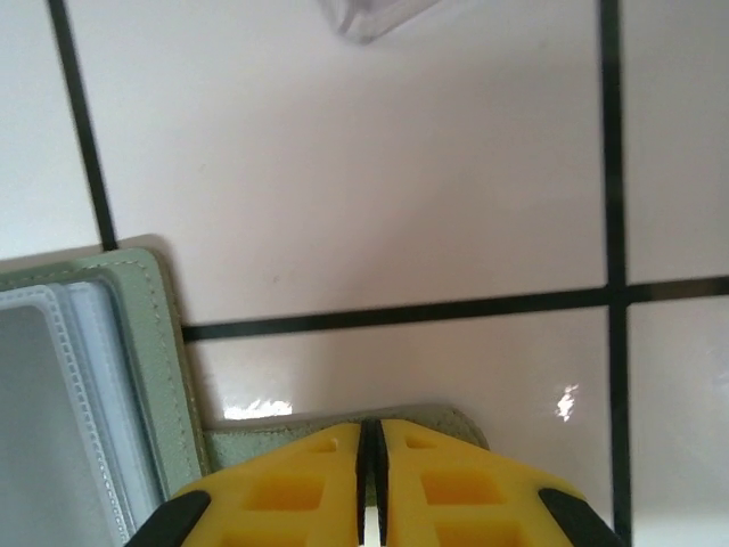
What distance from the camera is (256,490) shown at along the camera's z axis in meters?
0.067

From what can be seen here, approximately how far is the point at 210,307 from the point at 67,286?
0.029 m

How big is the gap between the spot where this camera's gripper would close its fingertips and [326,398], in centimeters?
1.4

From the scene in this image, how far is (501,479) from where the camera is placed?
67mm

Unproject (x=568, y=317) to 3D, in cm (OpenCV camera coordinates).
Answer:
(3.9, 0.7, 8.5)

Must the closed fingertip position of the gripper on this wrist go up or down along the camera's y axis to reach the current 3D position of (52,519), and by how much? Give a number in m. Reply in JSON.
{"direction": "down", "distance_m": 0.022}

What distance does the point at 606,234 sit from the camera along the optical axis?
8.2 centimetres

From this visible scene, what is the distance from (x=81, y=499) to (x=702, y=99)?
150mm

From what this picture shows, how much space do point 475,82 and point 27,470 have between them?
12.7cm

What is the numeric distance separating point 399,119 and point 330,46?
0.018 meters

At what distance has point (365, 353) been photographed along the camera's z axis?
0.298 feet

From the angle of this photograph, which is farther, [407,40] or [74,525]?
[74,525]

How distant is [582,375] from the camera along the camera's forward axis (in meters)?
0.087

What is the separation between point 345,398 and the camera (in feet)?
0.306

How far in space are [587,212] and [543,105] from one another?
21 millimetres

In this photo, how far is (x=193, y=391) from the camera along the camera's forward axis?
96 millimetres

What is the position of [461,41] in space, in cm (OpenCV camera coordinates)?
(1.7, -4.1, 7.8)

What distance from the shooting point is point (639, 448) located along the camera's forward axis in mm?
88

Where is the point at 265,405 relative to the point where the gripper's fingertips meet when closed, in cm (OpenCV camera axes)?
(-2.3, -0.7, 0.2)

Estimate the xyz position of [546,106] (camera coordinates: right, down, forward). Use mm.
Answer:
(32, -30, 79)

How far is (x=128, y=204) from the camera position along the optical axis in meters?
0.090

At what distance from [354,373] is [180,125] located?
0.195 feet

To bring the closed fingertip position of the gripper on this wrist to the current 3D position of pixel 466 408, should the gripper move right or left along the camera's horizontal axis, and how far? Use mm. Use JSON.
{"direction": "right", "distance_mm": 19}

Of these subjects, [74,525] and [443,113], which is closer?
[443,113]
